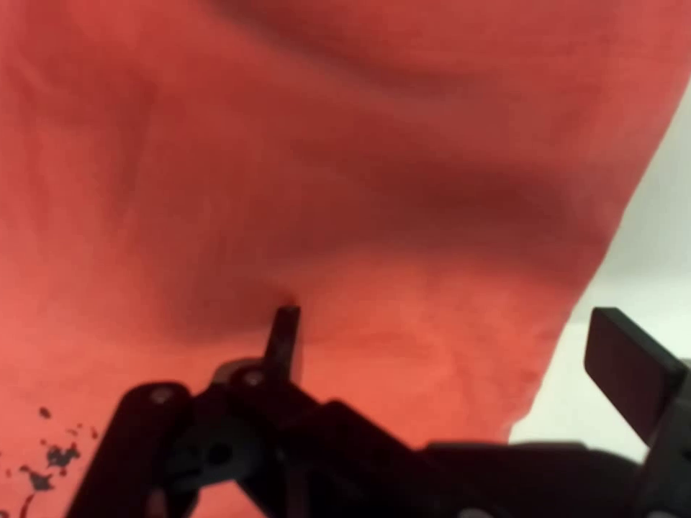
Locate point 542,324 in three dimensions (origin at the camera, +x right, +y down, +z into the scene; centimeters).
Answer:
(6.5, 2.2, 17.6)

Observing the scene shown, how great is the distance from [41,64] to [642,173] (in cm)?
17.2

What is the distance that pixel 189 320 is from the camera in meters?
0.17

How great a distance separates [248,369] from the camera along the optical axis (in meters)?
0.12

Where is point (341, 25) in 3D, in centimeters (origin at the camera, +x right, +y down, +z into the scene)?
(-0.1, -6.4, 14.6)

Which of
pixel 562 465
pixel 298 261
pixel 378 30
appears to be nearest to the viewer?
pixel 562 465

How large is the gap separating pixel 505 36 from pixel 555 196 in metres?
0.05

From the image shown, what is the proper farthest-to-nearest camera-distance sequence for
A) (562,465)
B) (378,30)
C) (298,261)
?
1. (298,261)
2. (378,30)
3. (562,465)

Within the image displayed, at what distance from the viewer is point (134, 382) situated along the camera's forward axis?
0.17m

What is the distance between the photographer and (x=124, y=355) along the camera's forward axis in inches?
6.61

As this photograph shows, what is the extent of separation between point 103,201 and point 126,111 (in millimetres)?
26

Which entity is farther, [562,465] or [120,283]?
[120,283]

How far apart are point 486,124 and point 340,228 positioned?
0.05 meters

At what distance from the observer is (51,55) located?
0.444 feet

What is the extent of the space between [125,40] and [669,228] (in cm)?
16.9

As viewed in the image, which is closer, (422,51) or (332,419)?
(332,419)

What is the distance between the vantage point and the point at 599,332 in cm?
15.3

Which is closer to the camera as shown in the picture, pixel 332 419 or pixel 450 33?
pixel 332 419

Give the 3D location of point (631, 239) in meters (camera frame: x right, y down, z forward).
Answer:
(0.091, -0.006, 0.170)

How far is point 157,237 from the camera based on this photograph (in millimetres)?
155

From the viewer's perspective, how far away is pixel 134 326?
164 millimetres

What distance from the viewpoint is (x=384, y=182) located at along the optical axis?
0.16 meters

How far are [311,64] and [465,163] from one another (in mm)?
54
